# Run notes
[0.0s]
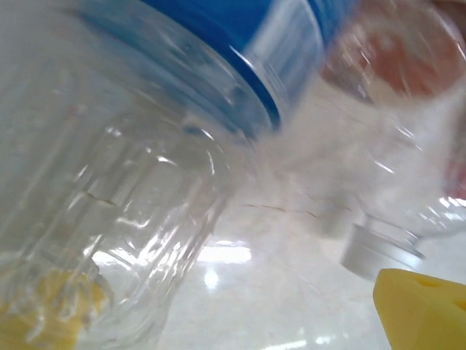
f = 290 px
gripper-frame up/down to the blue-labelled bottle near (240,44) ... Up: 7.0 centimetres
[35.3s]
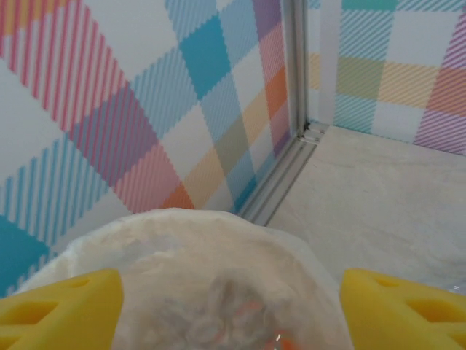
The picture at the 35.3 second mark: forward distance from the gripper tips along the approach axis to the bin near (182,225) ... 12.5 centimetres
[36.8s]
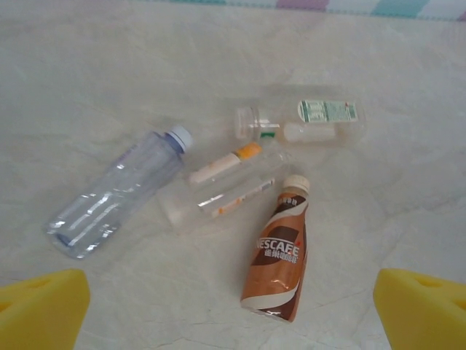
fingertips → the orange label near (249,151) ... 24.2 centimetres
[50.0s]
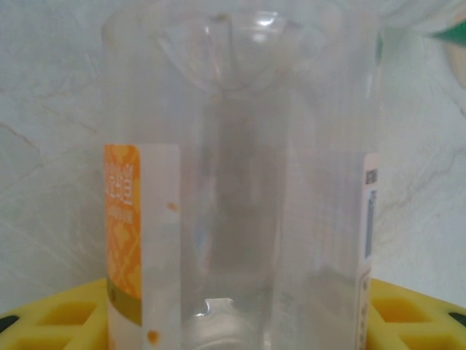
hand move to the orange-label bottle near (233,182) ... Right: 0.1 centimetres, up: 2.7 centimetres, forward: 1.9 centimetres
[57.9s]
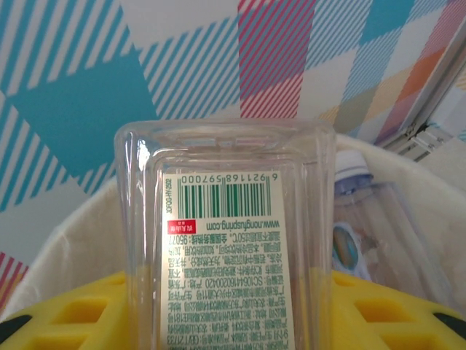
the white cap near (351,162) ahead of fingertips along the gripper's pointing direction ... 10.0 centimetres
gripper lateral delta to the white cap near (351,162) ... Right: 7.8 centimetres
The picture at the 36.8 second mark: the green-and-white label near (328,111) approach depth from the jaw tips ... 27.9 centimetres
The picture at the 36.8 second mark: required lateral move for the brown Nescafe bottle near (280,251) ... Right
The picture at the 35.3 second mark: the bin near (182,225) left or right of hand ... Left
